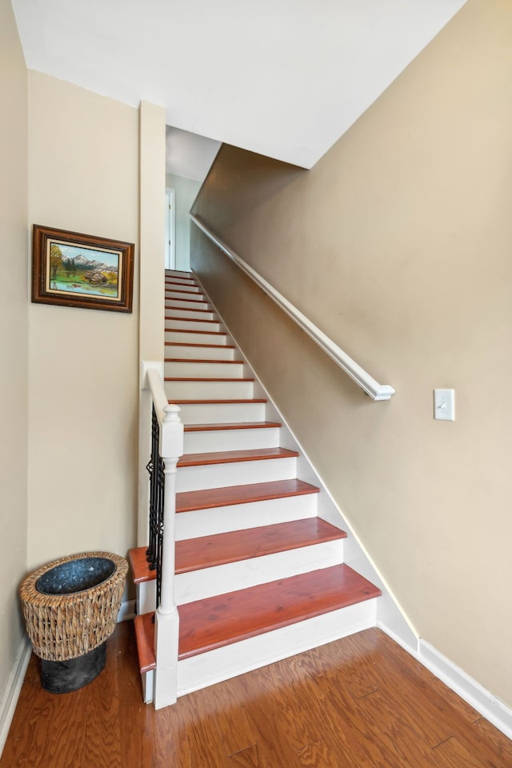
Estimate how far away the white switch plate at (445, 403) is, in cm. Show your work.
Endpoints: (444, 388), (444, 421)
Actual size ≈ 11.8 cm
Apparent size = 421 - 388 = 33 px
Focal length ≈ 360 px
Depth = focal length * actual size / apparent size = 360 * 11.8 / 33 = 128.7 cm
